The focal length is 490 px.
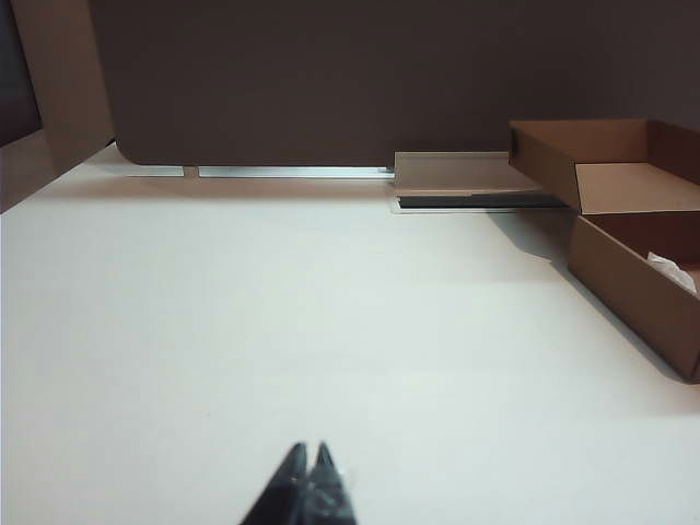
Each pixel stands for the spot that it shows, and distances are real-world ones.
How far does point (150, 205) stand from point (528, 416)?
555mm

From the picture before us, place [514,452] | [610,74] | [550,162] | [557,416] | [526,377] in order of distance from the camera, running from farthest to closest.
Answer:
[610,74] > [550,162] > [526,377] > [557,416] > [514,452]

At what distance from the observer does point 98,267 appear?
0.517 metres

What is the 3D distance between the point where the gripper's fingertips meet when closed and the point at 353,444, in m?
0.228

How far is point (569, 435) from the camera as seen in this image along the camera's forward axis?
0.319 m

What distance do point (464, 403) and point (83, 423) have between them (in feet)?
0.829

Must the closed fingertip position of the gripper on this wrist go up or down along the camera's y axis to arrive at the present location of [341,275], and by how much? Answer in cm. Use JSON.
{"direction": "up", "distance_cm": 2.6}

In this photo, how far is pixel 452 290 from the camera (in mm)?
484

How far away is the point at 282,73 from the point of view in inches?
27.73

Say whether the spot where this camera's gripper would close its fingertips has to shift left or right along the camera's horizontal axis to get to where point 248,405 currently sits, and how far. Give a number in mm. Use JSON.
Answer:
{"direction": "left", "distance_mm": 66}

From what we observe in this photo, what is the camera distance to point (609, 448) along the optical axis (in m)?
0.310

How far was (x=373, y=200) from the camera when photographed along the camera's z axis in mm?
707

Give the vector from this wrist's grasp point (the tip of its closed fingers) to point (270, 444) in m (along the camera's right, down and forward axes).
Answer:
(-0.046, 0.075, 0.215)

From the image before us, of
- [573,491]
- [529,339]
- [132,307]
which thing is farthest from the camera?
[132,307]

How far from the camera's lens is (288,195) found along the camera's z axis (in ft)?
2.366

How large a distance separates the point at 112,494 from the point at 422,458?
0.583ft

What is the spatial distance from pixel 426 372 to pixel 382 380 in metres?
0.034

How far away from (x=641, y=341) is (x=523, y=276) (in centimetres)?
12.9

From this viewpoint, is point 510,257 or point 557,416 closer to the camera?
point 557,416

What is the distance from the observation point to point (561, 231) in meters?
0.617

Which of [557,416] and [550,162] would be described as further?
[550,162]

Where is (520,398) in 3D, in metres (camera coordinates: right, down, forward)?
(0.113, 0.095, 0.349)

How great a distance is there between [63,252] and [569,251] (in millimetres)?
562

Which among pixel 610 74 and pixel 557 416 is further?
pixel 610 74

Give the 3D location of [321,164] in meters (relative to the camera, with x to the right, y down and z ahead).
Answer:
(-0.060, -0.155, 0.775)

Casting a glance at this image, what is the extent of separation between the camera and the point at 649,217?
51.1cm

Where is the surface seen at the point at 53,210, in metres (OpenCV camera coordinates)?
(-0.402, -0.070, 0.655)
